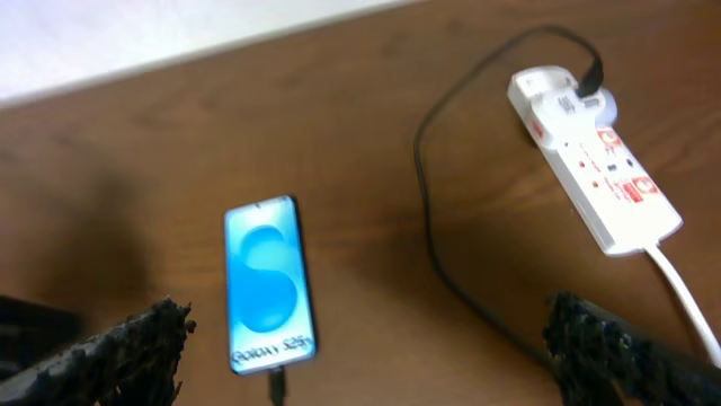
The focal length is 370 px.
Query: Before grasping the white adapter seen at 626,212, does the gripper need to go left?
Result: no
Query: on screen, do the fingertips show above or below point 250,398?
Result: The fingertips appear above point 250,398 in the picture.
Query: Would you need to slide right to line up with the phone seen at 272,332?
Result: no
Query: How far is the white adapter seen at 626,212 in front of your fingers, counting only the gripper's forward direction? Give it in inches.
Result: Still 7.8 inches.
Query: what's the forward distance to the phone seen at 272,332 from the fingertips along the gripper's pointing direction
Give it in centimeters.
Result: It's 16.3 centimeters.
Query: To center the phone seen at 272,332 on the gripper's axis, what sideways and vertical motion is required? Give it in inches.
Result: It's 2.9 inches left and 6.2 inches down.
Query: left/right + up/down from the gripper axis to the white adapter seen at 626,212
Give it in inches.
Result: Shift 8.7 inches right and 2.4 inches down.
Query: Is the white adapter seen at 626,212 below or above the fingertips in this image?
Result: In the image, the white adapter seen at 626,212 is above the fingertips.
